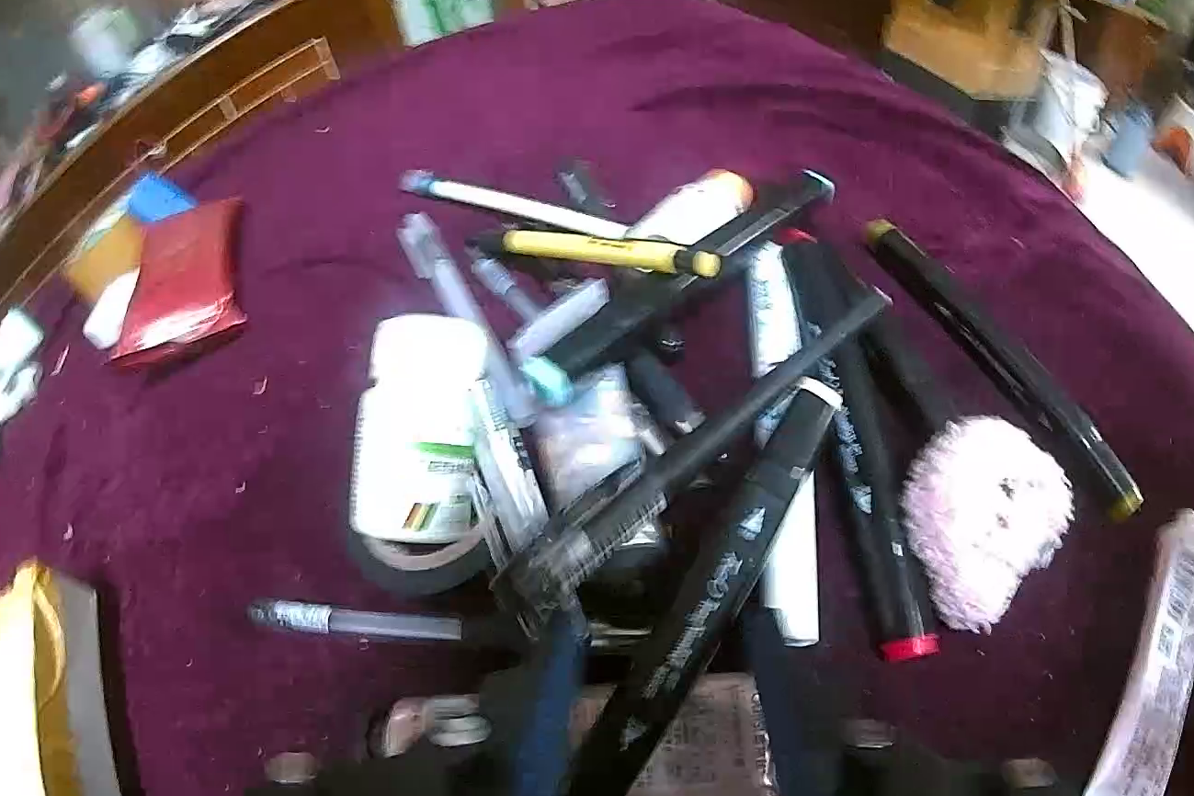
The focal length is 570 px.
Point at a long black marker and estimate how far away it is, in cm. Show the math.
Location: (702, 625)
Edges: (655, 628), (709, 660)
Size in the image = sqrt((709 - 655)^2 + (660 - 628)^2) = 63 px
Physical size ≈ 1.5 cm
Depth = focal length * physical size / size in the image = 570 * 1.5 / 63 = 13.6 cm
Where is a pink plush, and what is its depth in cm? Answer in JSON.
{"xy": [987, 519], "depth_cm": 14.0}
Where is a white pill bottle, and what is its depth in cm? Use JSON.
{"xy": [422, 432], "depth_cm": 14.7}
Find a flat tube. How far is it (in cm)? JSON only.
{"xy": [702, 749], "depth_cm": 12.2}
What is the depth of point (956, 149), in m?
0.254
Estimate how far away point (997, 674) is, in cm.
14.1
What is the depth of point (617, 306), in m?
0.172
